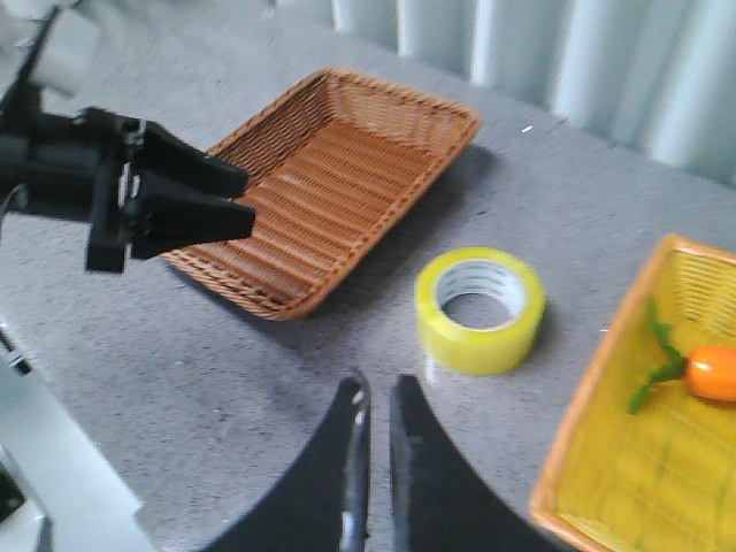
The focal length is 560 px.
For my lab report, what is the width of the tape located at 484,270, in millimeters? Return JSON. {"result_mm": 107}
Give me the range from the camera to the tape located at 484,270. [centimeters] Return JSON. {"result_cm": 53.0}
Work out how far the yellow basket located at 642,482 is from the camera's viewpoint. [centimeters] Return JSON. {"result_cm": 41.1}
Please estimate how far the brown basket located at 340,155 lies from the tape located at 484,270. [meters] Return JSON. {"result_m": 0.263}
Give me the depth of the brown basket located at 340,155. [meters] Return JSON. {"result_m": 0.699}
